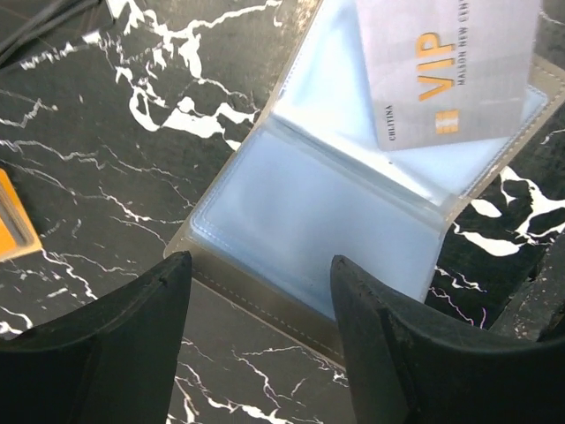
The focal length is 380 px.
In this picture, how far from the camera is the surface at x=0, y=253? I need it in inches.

9 in.

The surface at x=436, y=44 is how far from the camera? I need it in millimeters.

136 mm.

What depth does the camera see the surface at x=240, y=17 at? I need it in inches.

7 in.

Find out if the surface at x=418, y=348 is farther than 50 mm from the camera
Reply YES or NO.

YES.

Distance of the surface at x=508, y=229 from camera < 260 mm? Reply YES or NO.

YES.

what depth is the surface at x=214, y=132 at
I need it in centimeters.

19 cm.

